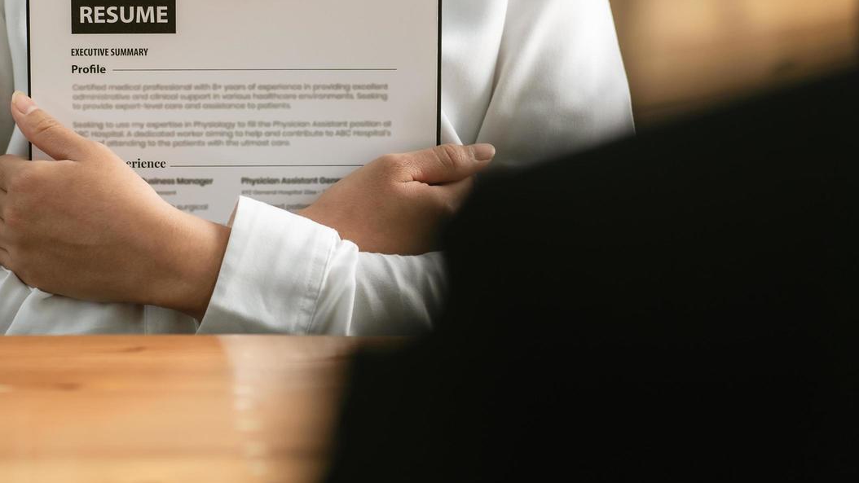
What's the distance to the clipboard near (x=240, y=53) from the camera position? 82.7 centimeters
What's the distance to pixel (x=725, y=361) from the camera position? 38.6 centimeters
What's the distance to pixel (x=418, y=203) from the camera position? 84.2 centimeters
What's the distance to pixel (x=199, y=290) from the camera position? 83.2 centimeters
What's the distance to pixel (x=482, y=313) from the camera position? 39.6 centimeters
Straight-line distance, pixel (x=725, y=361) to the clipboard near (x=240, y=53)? 47.9 centimeters
